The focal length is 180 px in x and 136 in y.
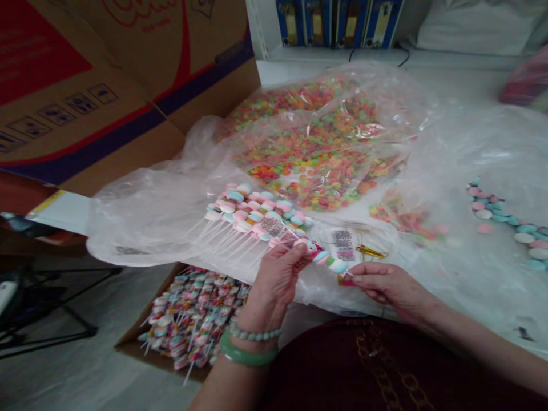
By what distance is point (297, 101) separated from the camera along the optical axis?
45.0 centimetres

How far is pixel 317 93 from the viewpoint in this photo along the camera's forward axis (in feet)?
1.432

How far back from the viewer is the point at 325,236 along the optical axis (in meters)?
0.368

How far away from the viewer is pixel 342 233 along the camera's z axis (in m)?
0.359

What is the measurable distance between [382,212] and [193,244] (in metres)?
0.397

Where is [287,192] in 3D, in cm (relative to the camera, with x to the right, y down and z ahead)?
(3.4, -4.2, 43.7)

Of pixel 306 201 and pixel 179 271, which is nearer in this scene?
pixel 306 201

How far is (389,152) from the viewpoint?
0.387 m

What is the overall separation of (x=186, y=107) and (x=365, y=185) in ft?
1.682

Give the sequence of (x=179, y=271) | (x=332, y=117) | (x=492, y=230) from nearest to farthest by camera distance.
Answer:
(x=492, y=230) < (x=332, y=117) < (x=179, y=271)

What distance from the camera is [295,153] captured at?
48.9 centimetres

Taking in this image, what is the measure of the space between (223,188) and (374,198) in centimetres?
36.7

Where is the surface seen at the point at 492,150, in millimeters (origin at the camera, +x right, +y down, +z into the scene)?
(307, -105, 205)

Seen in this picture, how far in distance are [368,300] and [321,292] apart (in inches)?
3.17

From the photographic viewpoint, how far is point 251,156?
0.492 metres

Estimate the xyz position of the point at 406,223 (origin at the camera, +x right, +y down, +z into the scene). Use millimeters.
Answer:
(259, 47, 318)

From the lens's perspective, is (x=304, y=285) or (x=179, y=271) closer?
(x=304, y=285)

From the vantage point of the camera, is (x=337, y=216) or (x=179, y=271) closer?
(x=337, y=216)

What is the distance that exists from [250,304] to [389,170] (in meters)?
0.432

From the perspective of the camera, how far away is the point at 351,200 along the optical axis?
1.299 feet

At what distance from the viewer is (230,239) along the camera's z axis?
15.79 inches

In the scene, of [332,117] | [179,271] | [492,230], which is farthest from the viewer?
[179,271]

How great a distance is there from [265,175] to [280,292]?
344 millimetres
